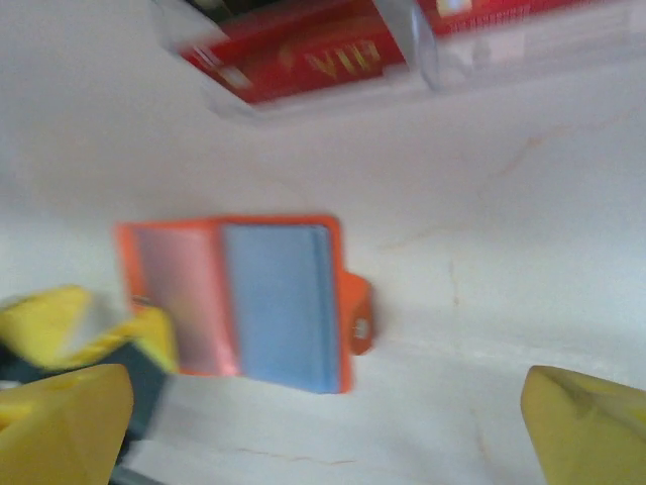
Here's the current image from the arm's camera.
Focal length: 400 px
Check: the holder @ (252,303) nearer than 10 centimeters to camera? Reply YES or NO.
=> NO
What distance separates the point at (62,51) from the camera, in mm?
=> 279 millimeters
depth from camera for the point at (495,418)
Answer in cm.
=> 18.9 centimeters
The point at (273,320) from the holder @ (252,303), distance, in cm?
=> 1.6 centimeters
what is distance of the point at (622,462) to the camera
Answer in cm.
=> 6.5 centimeters
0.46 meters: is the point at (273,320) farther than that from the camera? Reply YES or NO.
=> NO
